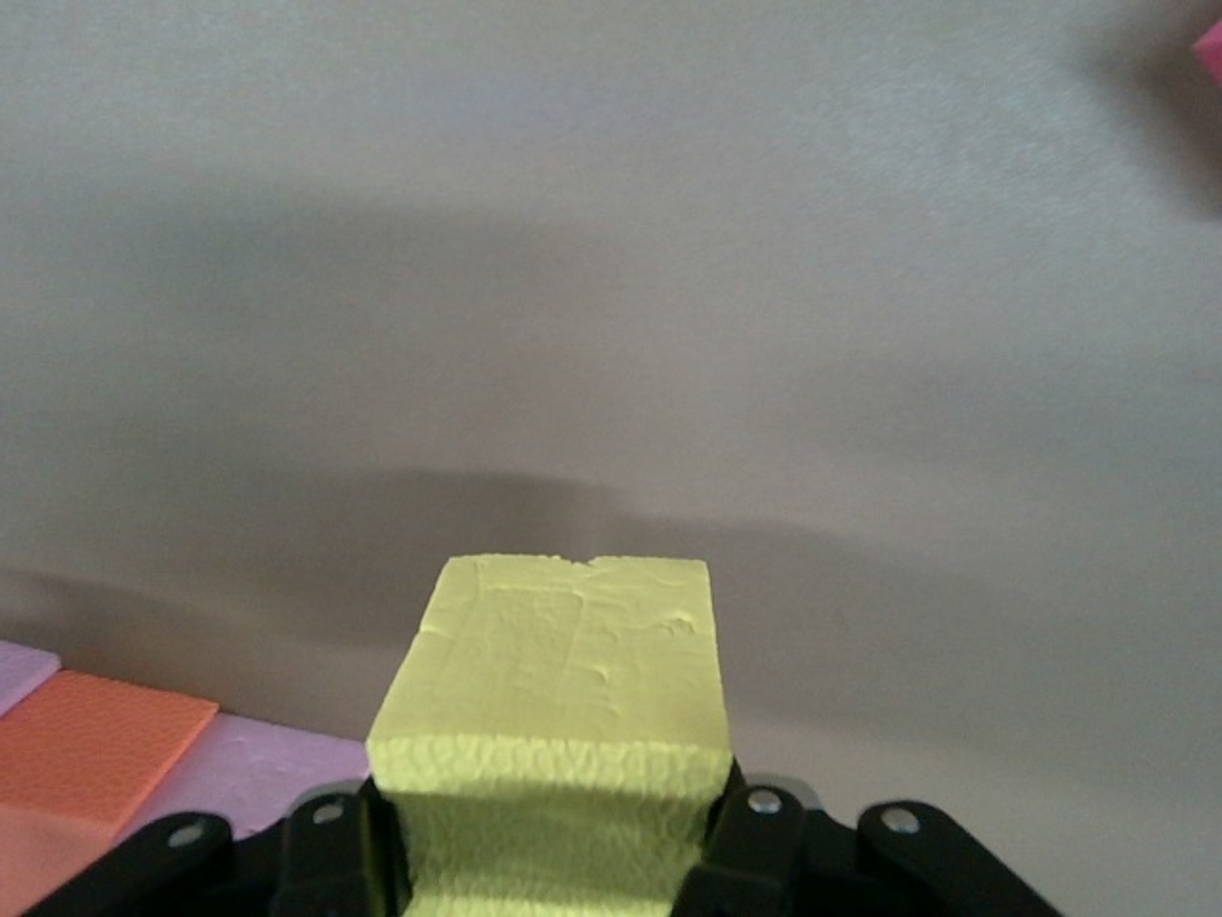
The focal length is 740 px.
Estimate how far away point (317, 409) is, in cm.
23.3
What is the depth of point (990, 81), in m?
0.193
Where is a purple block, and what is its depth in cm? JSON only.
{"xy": [249, 768], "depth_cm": 25.6}
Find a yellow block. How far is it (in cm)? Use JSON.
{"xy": [548, 740], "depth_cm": 11.4}
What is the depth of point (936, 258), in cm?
20.9
